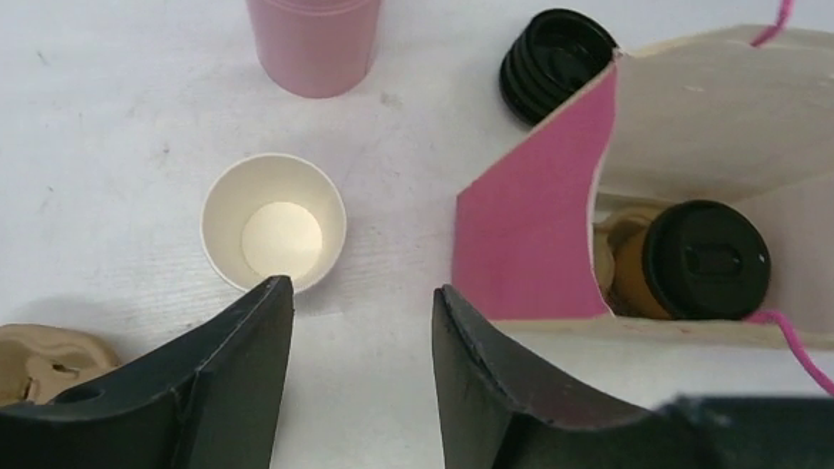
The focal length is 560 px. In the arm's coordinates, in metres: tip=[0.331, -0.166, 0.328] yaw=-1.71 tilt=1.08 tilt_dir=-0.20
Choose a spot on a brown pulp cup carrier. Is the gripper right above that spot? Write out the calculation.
Brown pulp cup carrier: at (19, 364)
Where the gripper would land: (335, 323)
Gap right in the picture ≈ -0.229 m
Gap up in the picture ≈ -0.033 m
Picture right, in the arm's axes = (cos(yaw), sin(yaw)) = (cos(-1.71), sin(-1.71)) = (-0.139, -0.990)
Picture up, in the arm's axes = (-sin(yaw), cos(yaw)) = (0.990, -0.139)
Move = gap right * picture right + gap up * picture up = -0.229 * (-0.139, -0.990) + (-0.033) * (0.990, -0.139) = (-0.001, 0.231) m
Target = tip + move = (0.331, -0.166) + (-0.001, 0.231) = (0.330, 0.065) m
Distance to move = sqrt((-0.001)^2 + 0.231^2) = 0.231 m
Lined up (within 0.02 m)? 0.231 >= 0.02, so no
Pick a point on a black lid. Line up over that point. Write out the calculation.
Black lid: at (706, 264)
Where the gripper would land: (335, 323)
Gap right in the picture ≈ 0.243 m
Gap up in the picture ≈ 0.037 m
Picture right, in the arm's axes = (cos(yaw), sin(yaw)) = (cos(-1.71), sin(-1.71)) = (-0.139, -0.990)
Picture up, in the arm's axes = (-sin(yaw), cos(yaw)) = (0.990, -0.139)
Move = gap right * picture right + gap up * picture up = 0.243 * (-0.139, -0.990) + 0.037 * (0.990, -0.139) = (0.003, -0.246) m
Target = tip + move = (0.331, -0.166) + (0.003, -0.246) = (0.334, -0.412) m
Distance to move = sqrt(0.003^2 + (-0.246)^2) = 0.246 m
Already lined up (within 0.02 m)? 0.246 >= 0.02, so no
